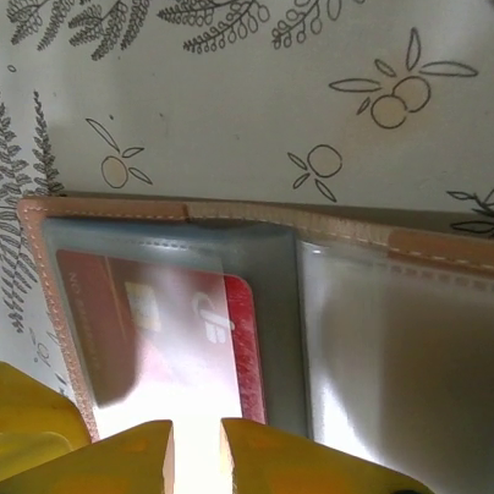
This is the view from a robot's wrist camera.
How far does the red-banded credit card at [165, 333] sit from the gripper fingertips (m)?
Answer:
The red-banded credit card at [165, 333] lies roughly 0.024 m from the fingertips.
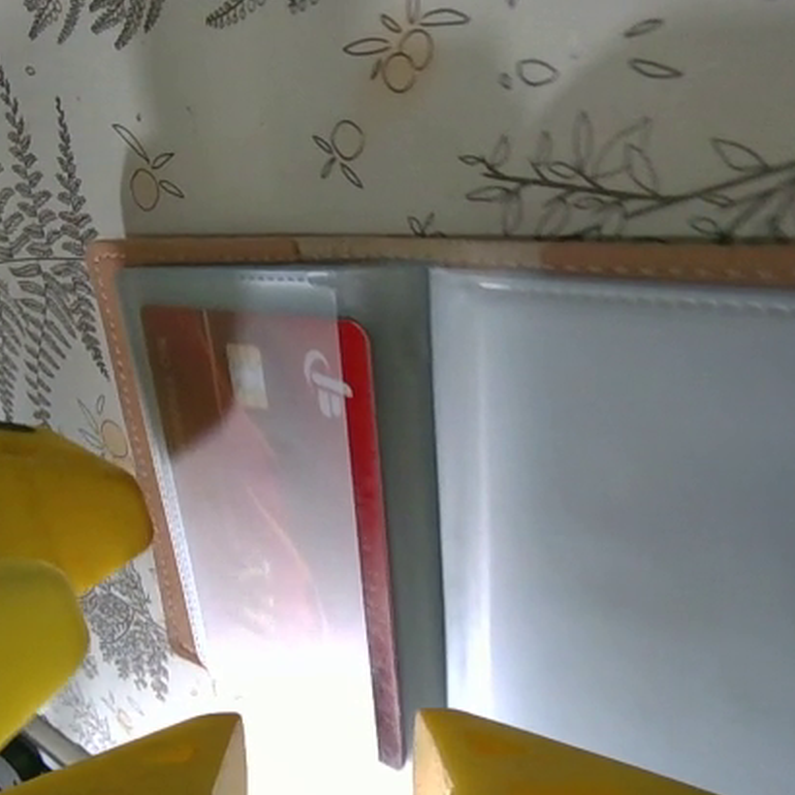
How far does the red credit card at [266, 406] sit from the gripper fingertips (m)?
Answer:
The red credit card at [266, 406] lies roughly 0.060 m from the fingertips.
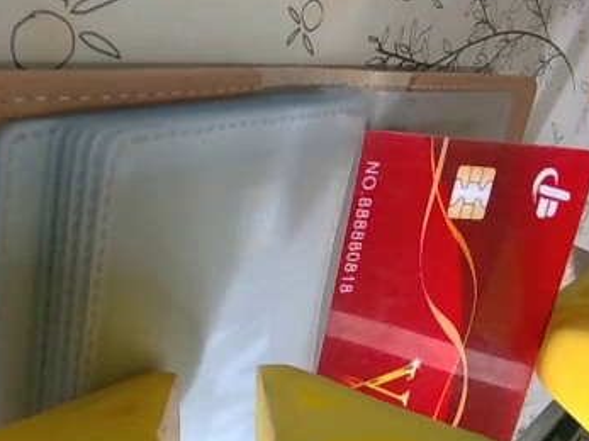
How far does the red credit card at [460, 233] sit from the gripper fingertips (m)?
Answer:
The red credit card at [460, 233] lies roughly 0.065 m from the fingertips.
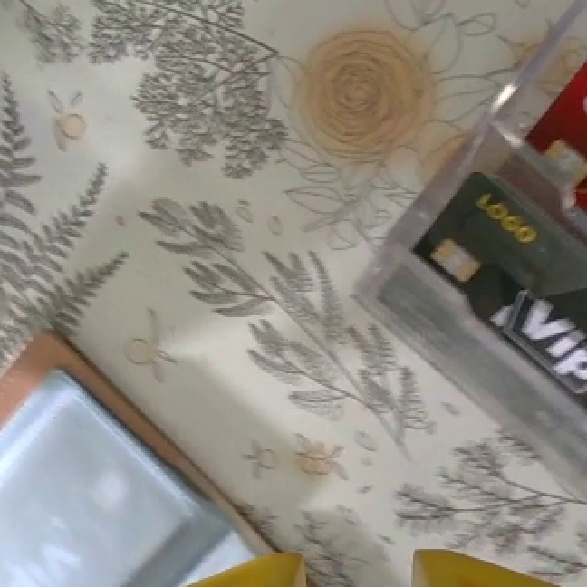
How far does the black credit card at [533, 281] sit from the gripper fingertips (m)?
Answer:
The black credit card at [533, 281] lies roughly 0.099 m from the fingertips.
